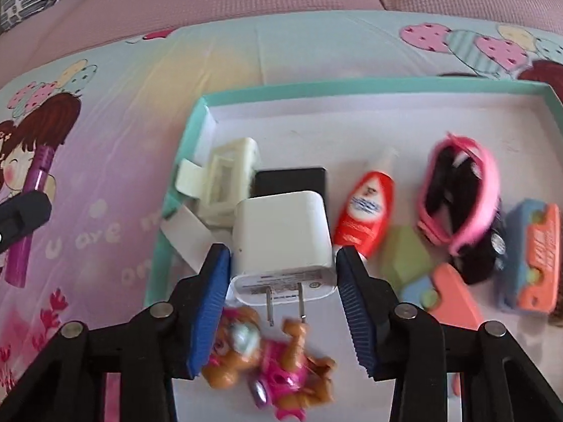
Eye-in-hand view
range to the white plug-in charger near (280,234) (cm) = 12
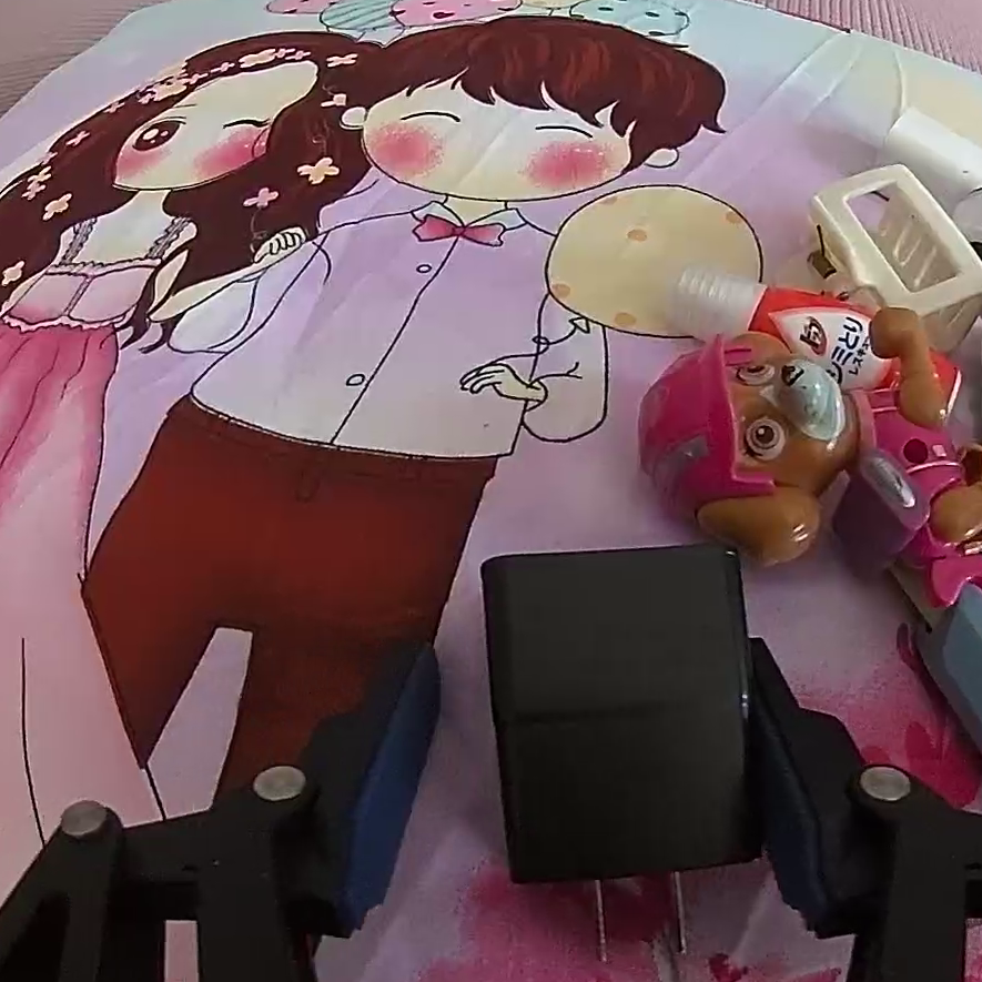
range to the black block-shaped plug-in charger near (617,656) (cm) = 10
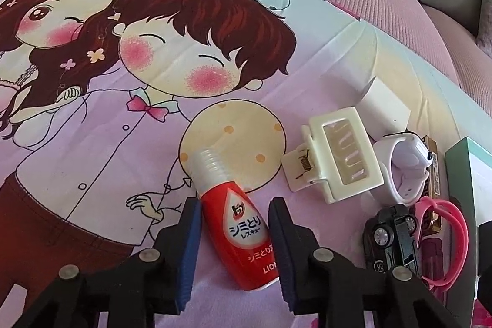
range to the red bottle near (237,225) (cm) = 11
